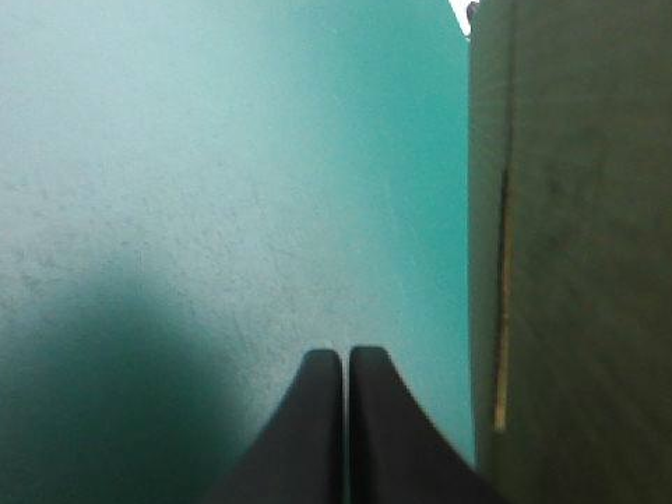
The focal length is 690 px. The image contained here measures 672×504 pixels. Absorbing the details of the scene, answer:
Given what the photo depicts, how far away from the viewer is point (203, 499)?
0.07m

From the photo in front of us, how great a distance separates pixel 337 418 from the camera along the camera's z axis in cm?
9.8

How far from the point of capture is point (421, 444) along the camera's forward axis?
3.38 inches

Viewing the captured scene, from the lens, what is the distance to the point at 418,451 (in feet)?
0.28

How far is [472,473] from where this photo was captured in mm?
80

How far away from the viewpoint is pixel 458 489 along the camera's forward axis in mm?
76

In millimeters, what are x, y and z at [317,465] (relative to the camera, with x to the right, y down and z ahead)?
(-2, 25, 82)

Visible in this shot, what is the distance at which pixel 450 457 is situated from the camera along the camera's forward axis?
0.273 feet

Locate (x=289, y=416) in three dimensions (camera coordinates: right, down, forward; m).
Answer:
(-0.006, 0.022, 0.093)

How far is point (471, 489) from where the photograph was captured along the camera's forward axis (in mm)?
76

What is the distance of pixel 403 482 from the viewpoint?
7.7 cm
